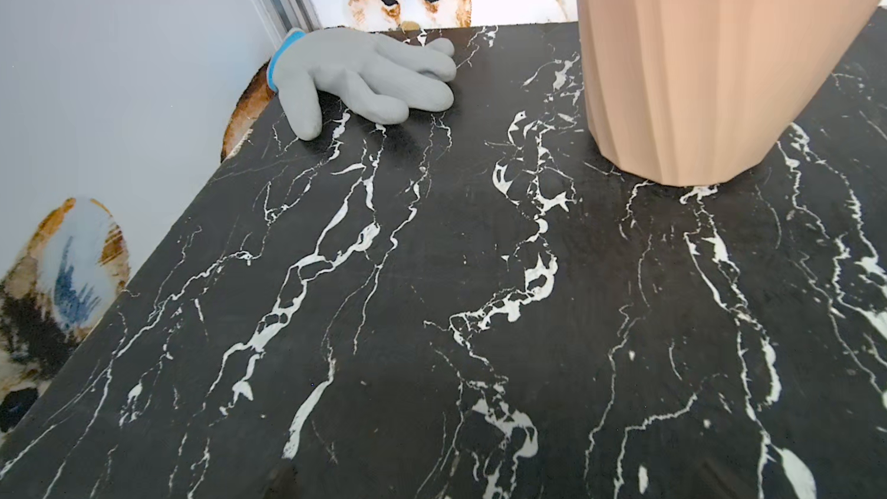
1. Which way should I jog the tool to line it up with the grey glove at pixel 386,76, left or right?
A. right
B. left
B
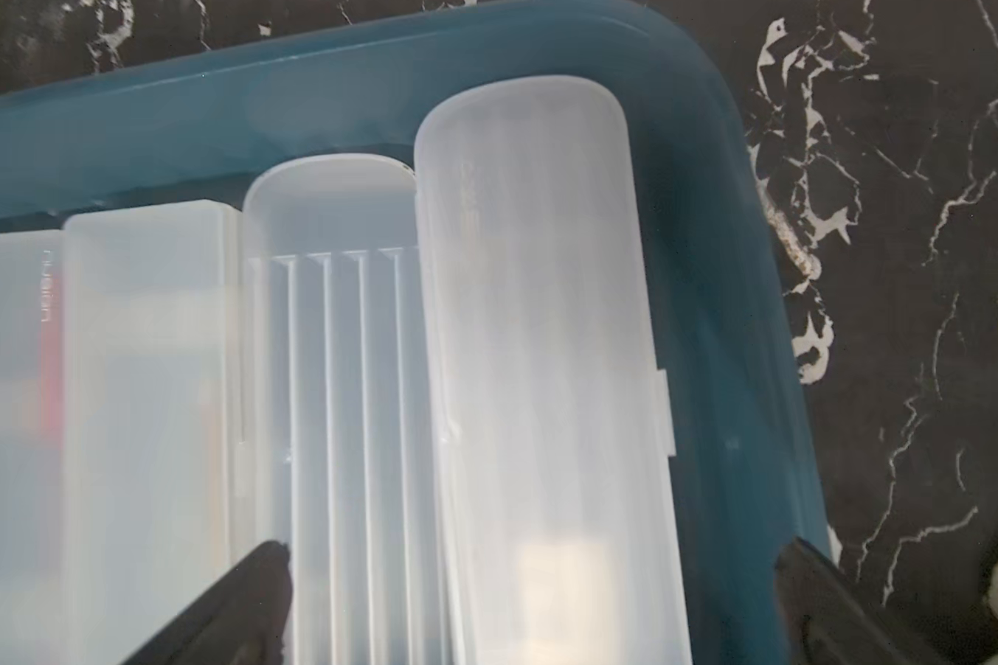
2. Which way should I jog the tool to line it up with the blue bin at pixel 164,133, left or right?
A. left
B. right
A
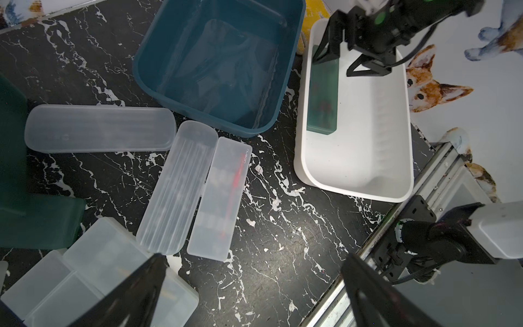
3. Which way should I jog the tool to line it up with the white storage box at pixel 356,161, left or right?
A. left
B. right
B
